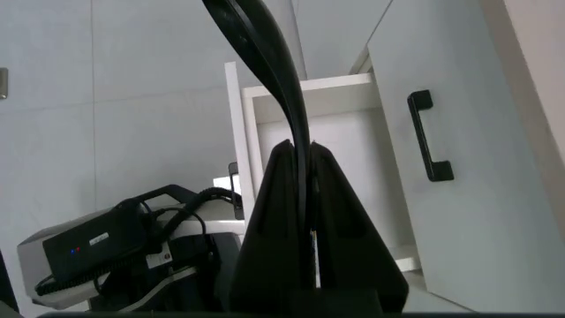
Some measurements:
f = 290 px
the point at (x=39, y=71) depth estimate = 39.9 in
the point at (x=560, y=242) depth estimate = 7.5 in
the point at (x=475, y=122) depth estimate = 9.9 in
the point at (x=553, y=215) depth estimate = 7.1 in
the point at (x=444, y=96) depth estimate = 11.3 in
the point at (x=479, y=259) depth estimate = 10.6 in
